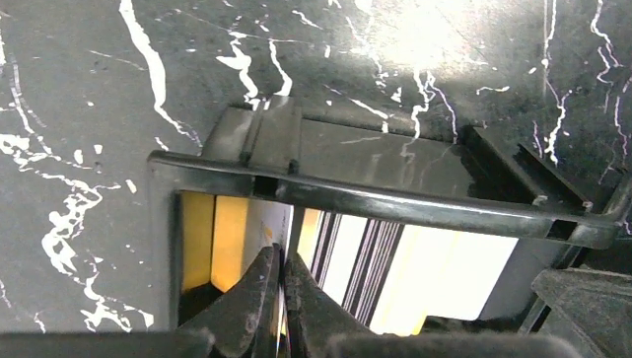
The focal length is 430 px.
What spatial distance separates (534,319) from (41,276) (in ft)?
0.89

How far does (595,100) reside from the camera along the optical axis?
0.633 ft

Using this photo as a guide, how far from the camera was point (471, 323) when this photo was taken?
0.716ft

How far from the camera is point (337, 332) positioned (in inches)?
2.98

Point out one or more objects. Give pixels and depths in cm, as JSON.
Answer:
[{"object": "desk", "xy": [26, 83], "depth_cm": 18.7}, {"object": "black tray", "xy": [390, 204], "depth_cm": 11.8}]

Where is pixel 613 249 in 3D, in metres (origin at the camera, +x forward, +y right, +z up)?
(0.190, 0.129, -0.031)

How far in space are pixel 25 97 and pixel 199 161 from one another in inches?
5.08

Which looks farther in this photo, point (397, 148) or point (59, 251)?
point (59, 251)

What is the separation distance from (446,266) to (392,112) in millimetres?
73

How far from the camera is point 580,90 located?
19.1 centimetres

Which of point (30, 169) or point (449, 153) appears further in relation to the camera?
point (30, 169)

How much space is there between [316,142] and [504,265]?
0.347ft

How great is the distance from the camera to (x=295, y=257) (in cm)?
13.2

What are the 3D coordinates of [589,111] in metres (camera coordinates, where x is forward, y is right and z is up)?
(0.195, 0.119, 0.029)

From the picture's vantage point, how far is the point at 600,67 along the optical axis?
18.6 centimetres

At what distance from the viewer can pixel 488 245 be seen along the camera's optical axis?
19.1cm

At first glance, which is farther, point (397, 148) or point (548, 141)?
point (548, 141)

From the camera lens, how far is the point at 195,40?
18.0 centimetres
